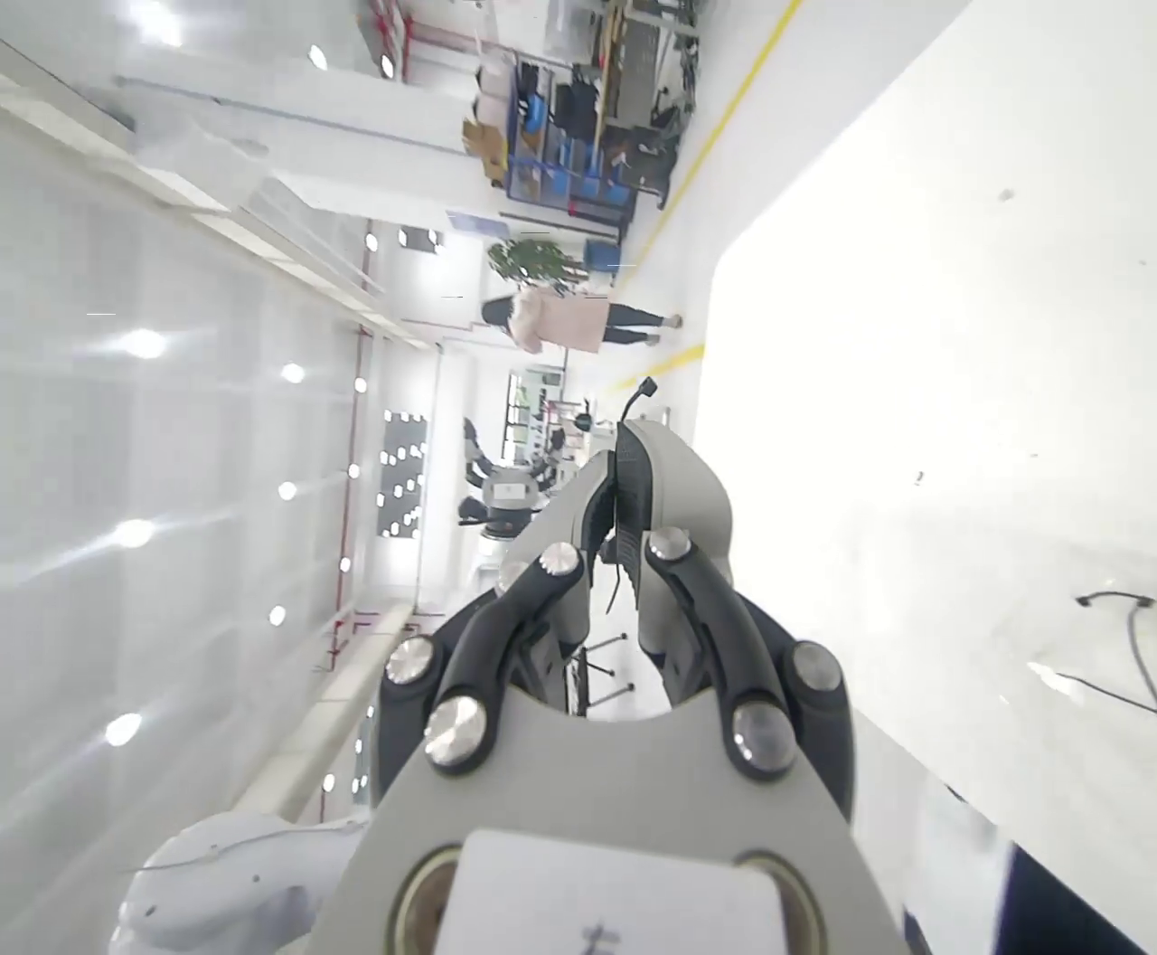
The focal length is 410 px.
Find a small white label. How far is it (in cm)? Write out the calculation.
Position in the image: (524, 893)
Endpoints: (451, 892), (776, 892)
Size in pixels = 776 - 451 = 325 px
Actual size ~ 3.6 cm
Distance from the camera = focal length * actual size / size in pixels = 410 * 3.6 / 325 = 4.5 cm
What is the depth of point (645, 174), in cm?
358.3
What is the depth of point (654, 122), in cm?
355.5
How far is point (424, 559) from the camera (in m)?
7.19
